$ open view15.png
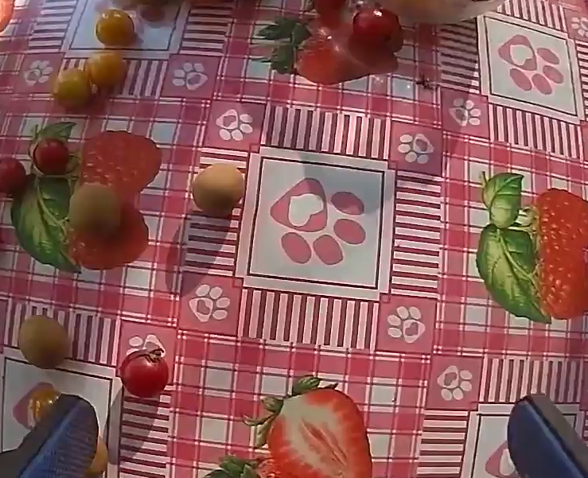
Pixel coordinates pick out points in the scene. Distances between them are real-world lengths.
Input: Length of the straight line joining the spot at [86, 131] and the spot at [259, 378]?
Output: approx. 16.5 cm
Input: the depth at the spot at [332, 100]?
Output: approx. 26.3 cm
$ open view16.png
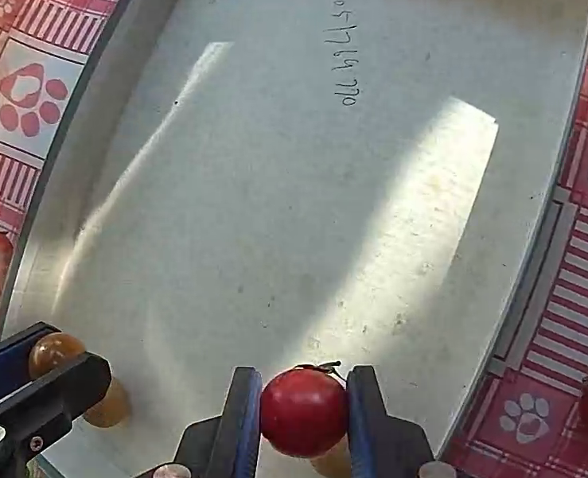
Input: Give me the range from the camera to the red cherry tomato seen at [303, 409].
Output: approx. 10.8 cm
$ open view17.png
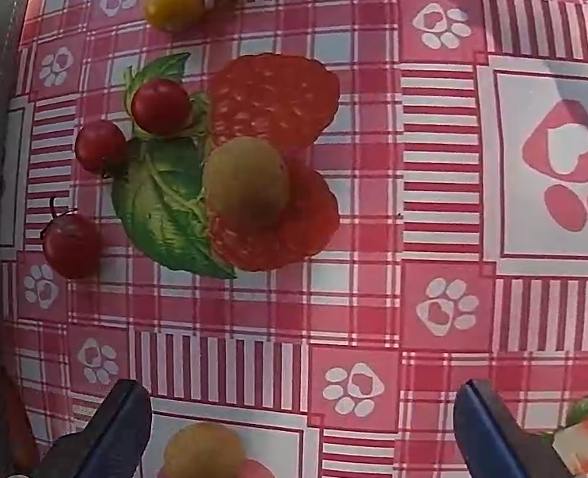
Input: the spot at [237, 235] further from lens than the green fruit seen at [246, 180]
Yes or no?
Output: yes
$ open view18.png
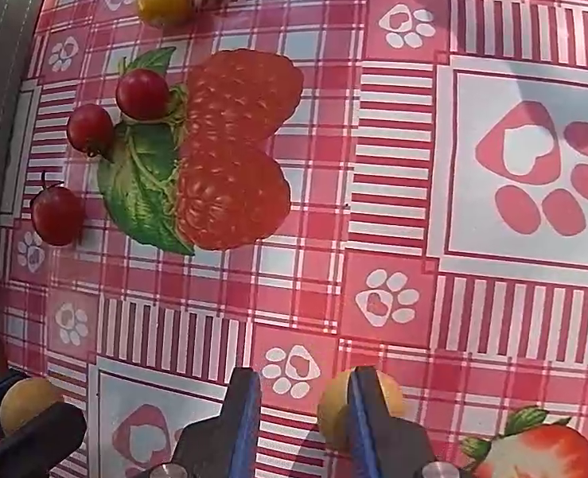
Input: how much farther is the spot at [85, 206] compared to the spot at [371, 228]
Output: approx. 3.6 cm
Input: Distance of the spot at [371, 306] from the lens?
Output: approx. 15.6 cm
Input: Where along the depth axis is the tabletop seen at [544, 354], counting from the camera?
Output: approx. 13.8 cm
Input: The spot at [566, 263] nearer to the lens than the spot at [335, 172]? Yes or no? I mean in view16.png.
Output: yes
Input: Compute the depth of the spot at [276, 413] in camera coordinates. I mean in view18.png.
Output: approx. 16.3 cm
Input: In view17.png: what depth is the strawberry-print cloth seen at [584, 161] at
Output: approx. 14.1 cm
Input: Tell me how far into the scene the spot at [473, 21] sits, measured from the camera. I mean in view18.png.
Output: approx. 15.2 cm
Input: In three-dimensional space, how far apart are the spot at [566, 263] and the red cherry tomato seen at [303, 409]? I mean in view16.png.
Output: approx. 11.4 cm
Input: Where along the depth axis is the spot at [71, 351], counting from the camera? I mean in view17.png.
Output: approx. 18.0 cm
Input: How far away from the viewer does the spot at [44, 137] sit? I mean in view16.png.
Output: approx. 26.4 cm
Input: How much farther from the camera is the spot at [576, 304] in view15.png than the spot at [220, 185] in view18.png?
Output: 7.2 cm
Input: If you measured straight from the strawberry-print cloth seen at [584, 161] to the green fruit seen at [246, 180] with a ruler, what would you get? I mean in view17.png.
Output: approx. 11.1 cm
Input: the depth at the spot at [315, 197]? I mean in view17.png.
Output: approx. 16.0 cm
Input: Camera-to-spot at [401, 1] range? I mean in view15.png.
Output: approx. 24.8 cm
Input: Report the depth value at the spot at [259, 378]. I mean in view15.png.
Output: approx. 23.4 cm
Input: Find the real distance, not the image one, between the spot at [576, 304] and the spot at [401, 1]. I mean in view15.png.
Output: approx. 19.9 cm
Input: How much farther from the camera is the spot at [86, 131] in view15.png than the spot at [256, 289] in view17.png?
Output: 8.9 cm
